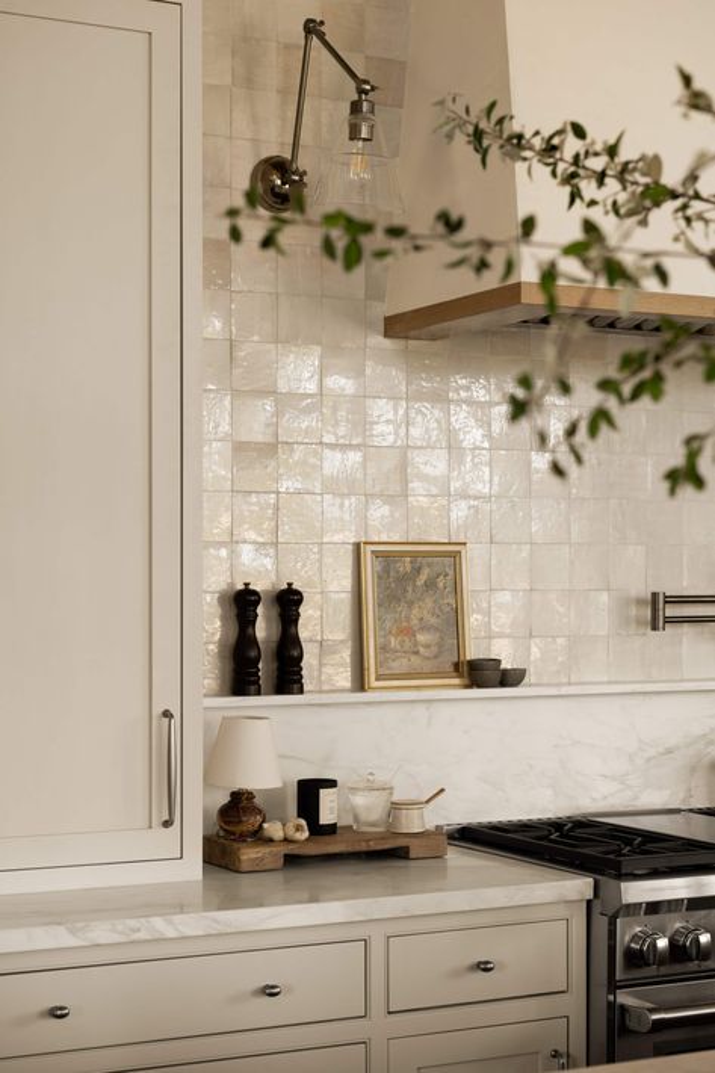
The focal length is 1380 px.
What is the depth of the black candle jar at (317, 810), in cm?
293.4
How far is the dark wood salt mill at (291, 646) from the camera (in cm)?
308.8
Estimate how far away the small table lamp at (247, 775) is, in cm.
282.2
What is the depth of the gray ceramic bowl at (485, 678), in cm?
323.8
